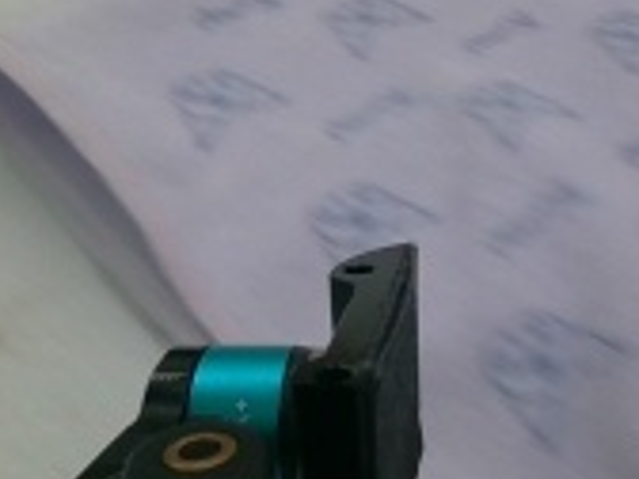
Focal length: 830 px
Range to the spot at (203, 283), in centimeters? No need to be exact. 20 centimeters.
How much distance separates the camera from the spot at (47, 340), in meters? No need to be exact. 0.20 meters.
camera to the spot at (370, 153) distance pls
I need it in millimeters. 226 millimeters.
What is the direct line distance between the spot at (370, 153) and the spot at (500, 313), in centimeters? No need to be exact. 6 centimeters.
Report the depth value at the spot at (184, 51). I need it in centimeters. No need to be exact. 26 centimeters.
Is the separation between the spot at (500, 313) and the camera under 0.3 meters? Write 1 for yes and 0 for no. 1
